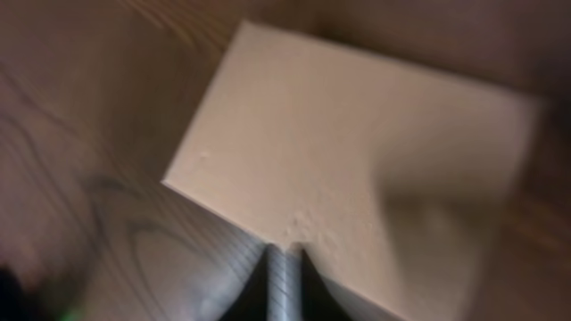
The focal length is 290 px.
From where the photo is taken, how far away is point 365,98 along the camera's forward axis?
17.7cm

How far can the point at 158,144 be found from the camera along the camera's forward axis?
0.344m

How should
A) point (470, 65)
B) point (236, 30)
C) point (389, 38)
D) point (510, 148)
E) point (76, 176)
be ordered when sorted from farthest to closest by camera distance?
point (76, 176), point (236, 30), point (389, 38), point (470, 65), point (510, 148)

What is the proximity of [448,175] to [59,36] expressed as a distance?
55.6cm

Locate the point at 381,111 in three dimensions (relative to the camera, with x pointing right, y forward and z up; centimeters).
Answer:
(5.9, 17.2, 2.9)

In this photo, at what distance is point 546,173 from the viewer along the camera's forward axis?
227 millimetres

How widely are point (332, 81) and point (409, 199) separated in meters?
0.085

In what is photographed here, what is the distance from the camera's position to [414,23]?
11.15 inches

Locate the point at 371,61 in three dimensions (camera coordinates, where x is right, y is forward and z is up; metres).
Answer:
(0.056, 0.181, 0.061)

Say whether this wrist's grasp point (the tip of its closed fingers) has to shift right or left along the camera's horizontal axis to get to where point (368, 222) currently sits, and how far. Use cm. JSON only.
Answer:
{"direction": "right", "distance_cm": 4.8}

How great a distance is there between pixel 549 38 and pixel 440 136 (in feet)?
0.618

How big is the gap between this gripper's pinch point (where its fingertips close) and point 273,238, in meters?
0.082

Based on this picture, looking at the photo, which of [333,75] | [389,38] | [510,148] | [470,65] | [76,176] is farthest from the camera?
[76,176]

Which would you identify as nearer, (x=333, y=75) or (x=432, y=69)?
(x=333, y=75)

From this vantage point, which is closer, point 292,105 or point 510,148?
point 510,148

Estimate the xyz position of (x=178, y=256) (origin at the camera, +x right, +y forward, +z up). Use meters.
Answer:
(-0.110, 0.306, -0.103)

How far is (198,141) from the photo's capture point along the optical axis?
0.205 m

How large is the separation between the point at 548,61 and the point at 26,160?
0.617 m

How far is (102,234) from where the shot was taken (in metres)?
0.342

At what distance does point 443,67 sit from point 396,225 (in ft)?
0.606

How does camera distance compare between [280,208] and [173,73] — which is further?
[173,73]

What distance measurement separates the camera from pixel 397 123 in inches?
6.63

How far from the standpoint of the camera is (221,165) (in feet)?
0.643

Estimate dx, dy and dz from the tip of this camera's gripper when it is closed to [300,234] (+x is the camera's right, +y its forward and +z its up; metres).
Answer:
(0.010, 0.077, -0.010)

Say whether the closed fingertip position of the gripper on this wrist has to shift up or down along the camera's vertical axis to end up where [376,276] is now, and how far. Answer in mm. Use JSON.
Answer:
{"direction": "down", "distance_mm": 29}

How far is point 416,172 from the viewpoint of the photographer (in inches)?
6.30
